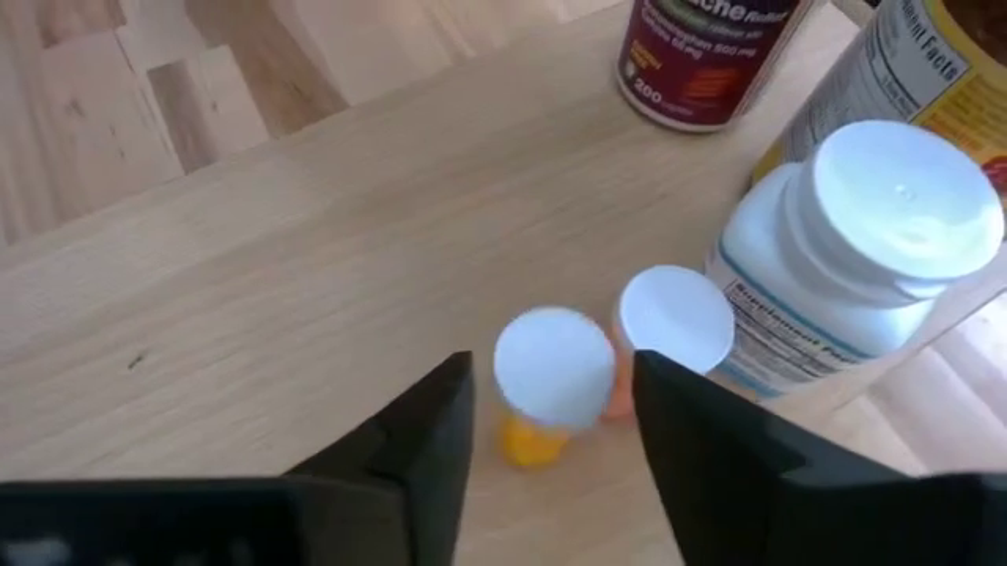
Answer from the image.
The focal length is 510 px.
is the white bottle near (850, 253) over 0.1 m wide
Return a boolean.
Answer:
False
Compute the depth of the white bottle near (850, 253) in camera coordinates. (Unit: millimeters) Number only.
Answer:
100
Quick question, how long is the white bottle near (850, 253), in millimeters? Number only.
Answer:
81
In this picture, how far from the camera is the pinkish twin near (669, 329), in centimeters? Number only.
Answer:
11.1
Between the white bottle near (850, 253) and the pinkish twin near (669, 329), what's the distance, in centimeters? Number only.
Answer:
3.8
